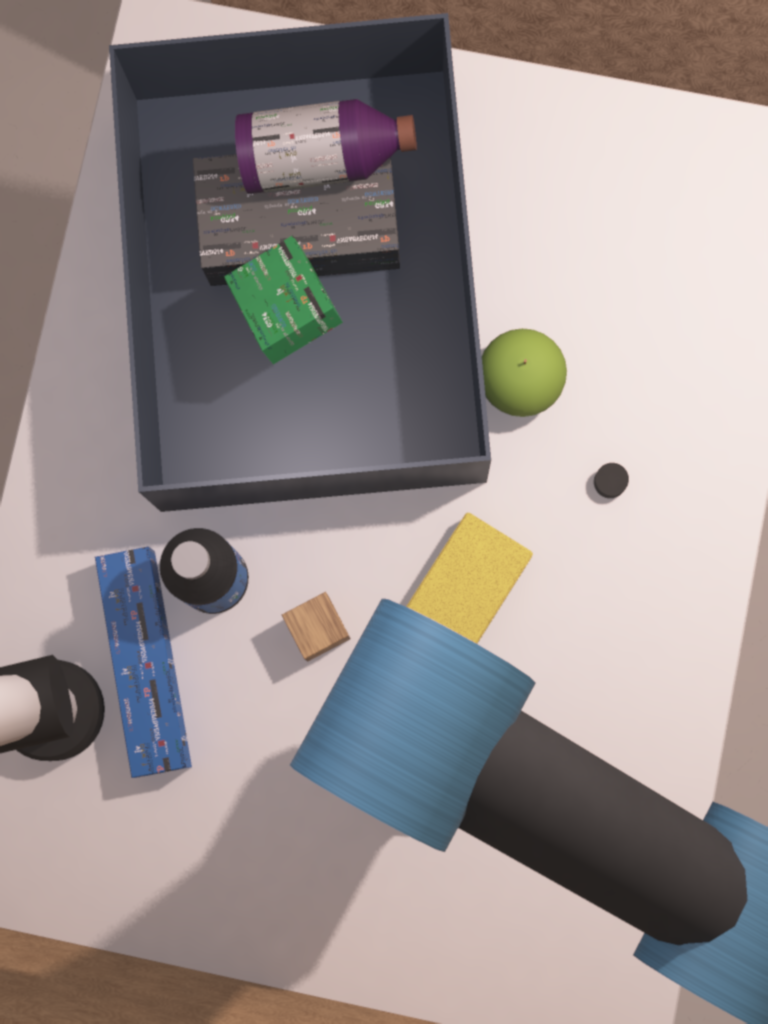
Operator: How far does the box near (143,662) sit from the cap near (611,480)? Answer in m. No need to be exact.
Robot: 0.4 meters
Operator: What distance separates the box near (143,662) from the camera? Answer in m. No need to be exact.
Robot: 1.5 meters
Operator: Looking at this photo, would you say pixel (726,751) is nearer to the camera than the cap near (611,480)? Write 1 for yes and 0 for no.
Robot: 0
